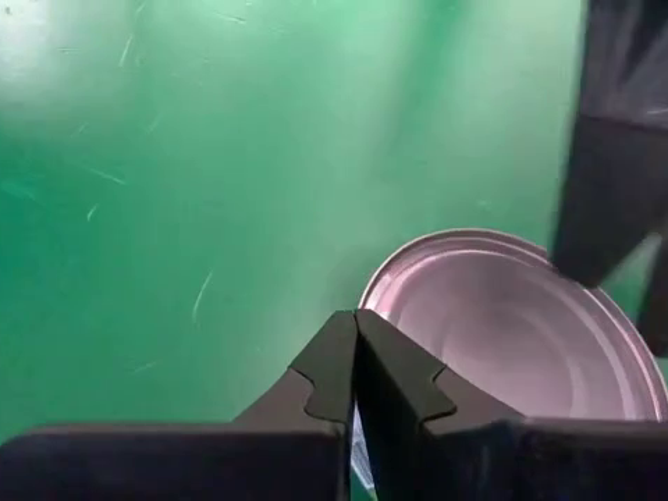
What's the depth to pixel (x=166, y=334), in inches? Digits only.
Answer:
5.1
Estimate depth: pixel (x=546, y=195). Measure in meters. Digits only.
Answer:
0.193
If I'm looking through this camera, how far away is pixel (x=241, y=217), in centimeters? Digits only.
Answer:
15.6
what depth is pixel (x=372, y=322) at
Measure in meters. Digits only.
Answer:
0.097
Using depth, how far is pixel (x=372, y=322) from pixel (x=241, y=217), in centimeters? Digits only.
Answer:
7.6
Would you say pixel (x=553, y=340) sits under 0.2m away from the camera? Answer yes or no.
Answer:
yes
